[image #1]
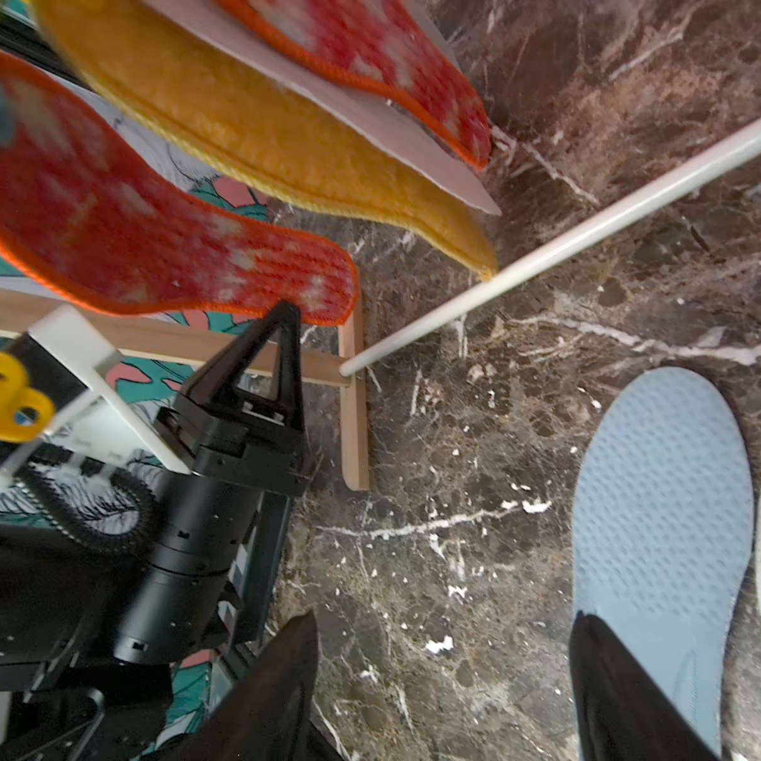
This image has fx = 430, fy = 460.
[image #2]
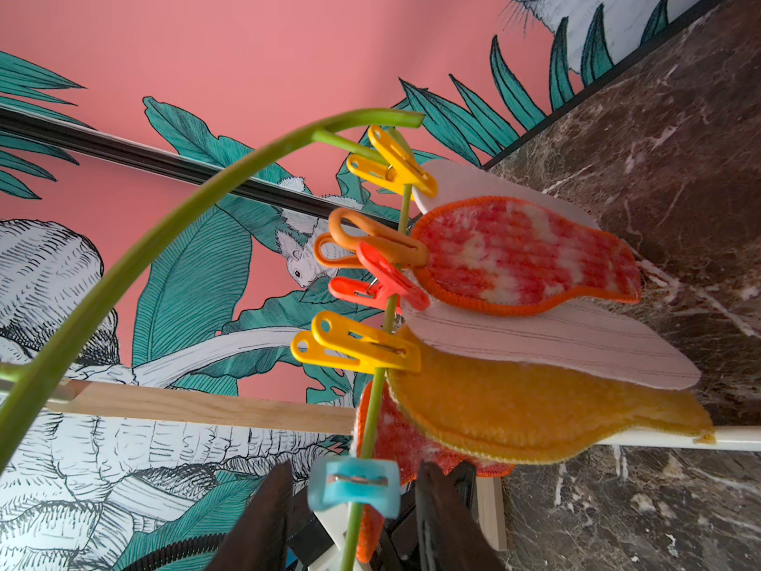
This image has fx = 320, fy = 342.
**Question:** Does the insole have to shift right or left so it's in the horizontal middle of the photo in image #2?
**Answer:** left

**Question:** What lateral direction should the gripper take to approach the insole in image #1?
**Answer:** left

